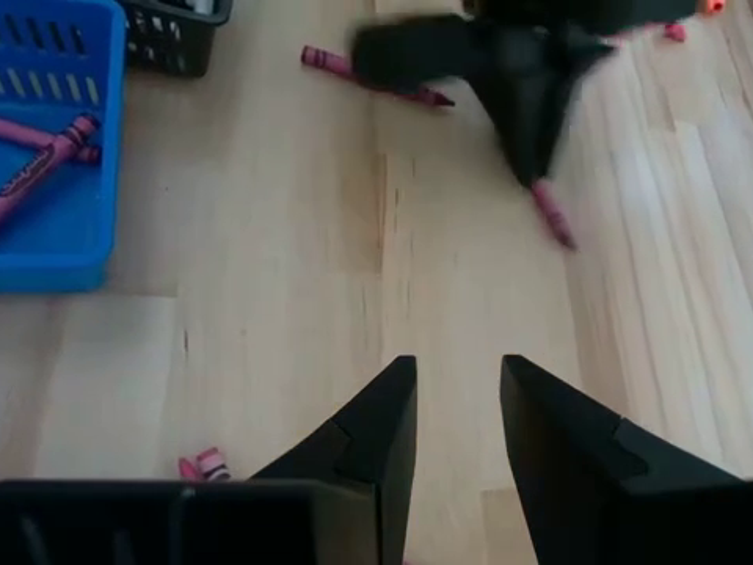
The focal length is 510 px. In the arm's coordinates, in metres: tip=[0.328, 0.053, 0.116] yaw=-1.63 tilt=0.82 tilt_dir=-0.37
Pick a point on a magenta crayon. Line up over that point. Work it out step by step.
Magenta crayon: pixel (61, 149)
Spot straight below the gripper: (348, 437)
Offset right in the picture ≈ -0.133 m
Offset up in the picture ≈ 0.111 m
Picture right, in the arm's axes = (cos(yaw), sin(yaw)) = (cos(-1.63), sin(-1.63)) = (-0.059, -0.998)
Picture up, in the arm's axes = (-sin(yaw), cos(yaw)) = (0.998, -0.059)
Move = offset right * picture right + offset up * picture up = -0.133 * (-0.059, -0.998) + 0.111 * (0.998, -0.059) = (0.119, 0.126) m
Target = tip + move = (0.328, 0.053) + (0.119, 0.126) = (0.447, 0.179) m
Distance to move = sqrt(0.119^2 + 0.126^2) = 0.173 m
Lined up before the move (within 0.02 m)? 0.173 >= 0.02, so no
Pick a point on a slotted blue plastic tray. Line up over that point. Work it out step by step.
Slotted blue plastic tray: pixel (19, 57)
Spot straight below the gripper: (348, 437)
Offset right in the picture ≈ -0.151 m
Offset up in the picture ≈ 0.142 m
Picture right, in the arm's axes = (cos(yaw), sin(yaw)) = (cos(-1.63), sin(-1.63)) = (-0.059, -0.998)
Picture up, in the arm's axes = (-sin(yaw), cos(yaw)) = (0.998, -0.059)
Move = offset right * picture right + offset up * picture up = -0.151 * (-0.059, -0.998) + 0.142 * (0.998, -0.059) = (0.151, 0.142) m
Target = tip + move = (0.328, 0.053) + (0.151, 0.142) = (0.479, 0.195) m
Distance to move = sqrt(0.151^2 + 0.142^2) = 0.207 m
Lined up before the move (within 0.02 m)? 0.207 >= 0.02, so no
